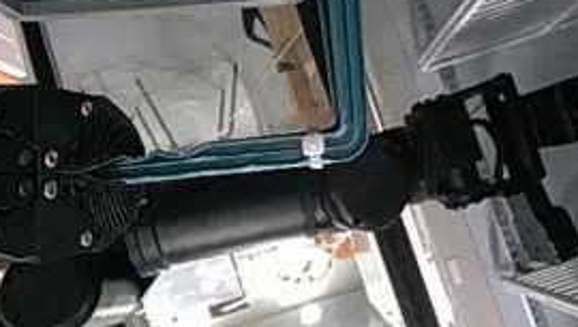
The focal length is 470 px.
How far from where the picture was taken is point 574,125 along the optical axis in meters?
0.391

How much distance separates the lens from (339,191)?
0.358m

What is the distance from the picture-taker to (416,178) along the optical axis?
0.387 metres

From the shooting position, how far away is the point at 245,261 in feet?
2.620

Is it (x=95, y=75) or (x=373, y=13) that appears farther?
(x=95, y=75)

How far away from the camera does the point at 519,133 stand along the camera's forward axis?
1.338 ft

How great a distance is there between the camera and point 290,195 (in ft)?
1.222

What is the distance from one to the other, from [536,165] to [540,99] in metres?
0.058

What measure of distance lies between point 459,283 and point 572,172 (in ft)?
0.662

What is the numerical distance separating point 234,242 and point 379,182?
0.127 meters

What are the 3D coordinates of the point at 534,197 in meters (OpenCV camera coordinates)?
(0.216, 0.030, 0.406)

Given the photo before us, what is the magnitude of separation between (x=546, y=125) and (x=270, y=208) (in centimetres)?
25.2

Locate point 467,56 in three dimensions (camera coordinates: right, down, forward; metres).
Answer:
(0.224, -0.134, 0.583)

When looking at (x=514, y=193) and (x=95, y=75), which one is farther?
(x=95, y=75)

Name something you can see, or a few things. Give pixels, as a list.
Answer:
- blue handle [242,152]

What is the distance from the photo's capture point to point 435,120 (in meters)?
0.404

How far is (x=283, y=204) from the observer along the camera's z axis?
372 millimetres
